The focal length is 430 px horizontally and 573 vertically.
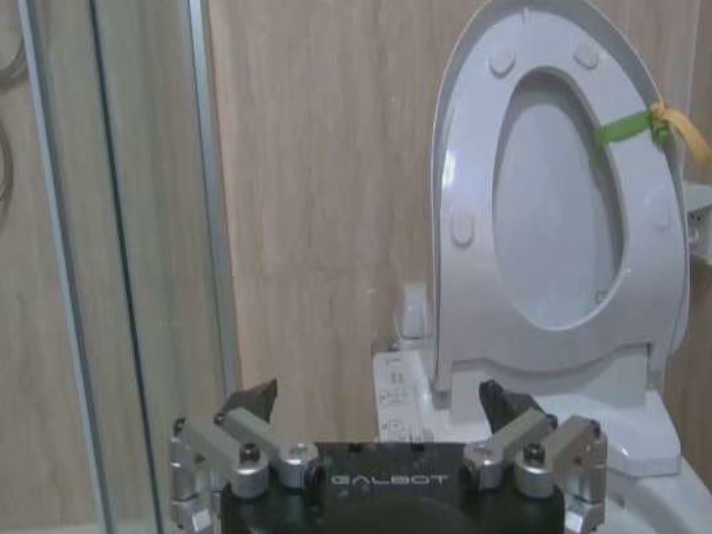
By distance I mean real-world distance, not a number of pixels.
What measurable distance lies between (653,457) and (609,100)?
40.8cm

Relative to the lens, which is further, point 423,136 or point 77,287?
point 423,136

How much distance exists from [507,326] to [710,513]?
32.7cm

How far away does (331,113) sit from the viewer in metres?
0.922

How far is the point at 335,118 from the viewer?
0.924 meters

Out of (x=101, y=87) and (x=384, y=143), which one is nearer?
(x=101, y=87)

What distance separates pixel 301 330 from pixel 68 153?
1.934 ft

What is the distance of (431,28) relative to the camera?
2.997ft

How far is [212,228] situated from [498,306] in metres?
0.488

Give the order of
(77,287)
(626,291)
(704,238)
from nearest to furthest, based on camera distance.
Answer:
(77,287) < (626,291) < (704,238)

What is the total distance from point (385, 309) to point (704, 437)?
76.3 centimetres

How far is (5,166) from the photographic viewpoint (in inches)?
35.40

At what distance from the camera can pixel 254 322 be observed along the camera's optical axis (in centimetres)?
96.2

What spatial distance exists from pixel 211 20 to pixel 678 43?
1.053 m

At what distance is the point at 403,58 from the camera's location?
36.09 inches

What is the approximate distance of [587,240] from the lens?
0.684 meters

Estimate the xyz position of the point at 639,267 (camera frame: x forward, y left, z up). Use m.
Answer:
(0.621, -0.423, -0.001)

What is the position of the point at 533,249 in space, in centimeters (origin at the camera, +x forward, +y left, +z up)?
(69.3, -29.2, 2.2)

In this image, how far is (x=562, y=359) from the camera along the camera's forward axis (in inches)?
25.01

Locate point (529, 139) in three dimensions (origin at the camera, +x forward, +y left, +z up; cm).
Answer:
(69.2, -28.6, 15.9)

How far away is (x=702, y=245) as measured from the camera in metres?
0.891

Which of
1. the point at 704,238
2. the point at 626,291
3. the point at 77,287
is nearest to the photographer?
the point at 77,287

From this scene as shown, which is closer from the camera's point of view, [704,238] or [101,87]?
[101,87]
